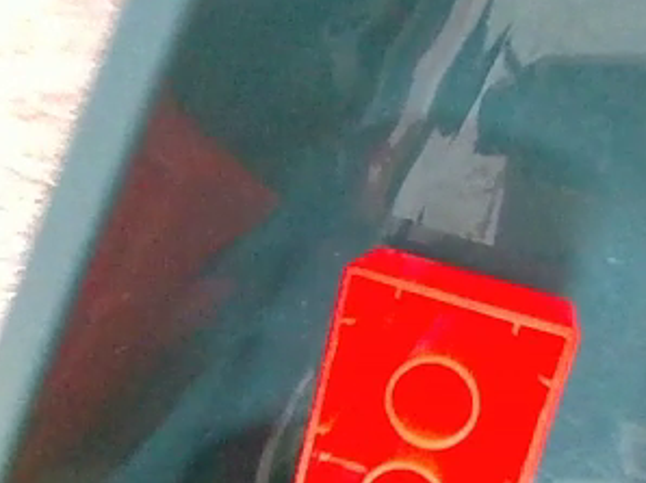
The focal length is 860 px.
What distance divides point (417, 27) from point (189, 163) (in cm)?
5.1

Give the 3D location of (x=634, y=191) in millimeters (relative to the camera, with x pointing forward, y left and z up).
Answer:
(124, -46, 7)

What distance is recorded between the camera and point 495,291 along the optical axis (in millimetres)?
119

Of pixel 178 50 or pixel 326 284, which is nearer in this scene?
pixel 178 50

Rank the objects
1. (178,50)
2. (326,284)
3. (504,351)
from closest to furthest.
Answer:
(178,50) < (504,351) < (326,284)

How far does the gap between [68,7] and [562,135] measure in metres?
0.082

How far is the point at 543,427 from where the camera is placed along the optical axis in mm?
108

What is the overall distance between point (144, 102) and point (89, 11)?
0.079 meters

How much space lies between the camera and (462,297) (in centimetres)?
11.0

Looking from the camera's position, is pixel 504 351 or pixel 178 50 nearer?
pixel 178 50

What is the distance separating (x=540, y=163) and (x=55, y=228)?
0.248 feet

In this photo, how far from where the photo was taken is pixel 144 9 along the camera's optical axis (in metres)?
0.072

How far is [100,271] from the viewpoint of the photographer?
81 mm

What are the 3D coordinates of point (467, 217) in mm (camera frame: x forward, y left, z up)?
(130, -22, 4)

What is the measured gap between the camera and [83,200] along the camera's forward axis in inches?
2.99

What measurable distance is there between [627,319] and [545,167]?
27 millimetres

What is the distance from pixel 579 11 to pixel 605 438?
0.065 m

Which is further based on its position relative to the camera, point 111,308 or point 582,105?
point 582,105

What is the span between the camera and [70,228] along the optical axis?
0.251 feet

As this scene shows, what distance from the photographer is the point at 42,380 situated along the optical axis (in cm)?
8.0

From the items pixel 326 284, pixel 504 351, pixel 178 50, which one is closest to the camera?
pixel 178 50

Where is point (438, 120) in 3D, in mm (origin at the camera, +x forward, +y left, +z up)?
(128, -18, 18)

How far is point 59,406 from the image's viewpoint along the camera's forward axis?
0.282ft
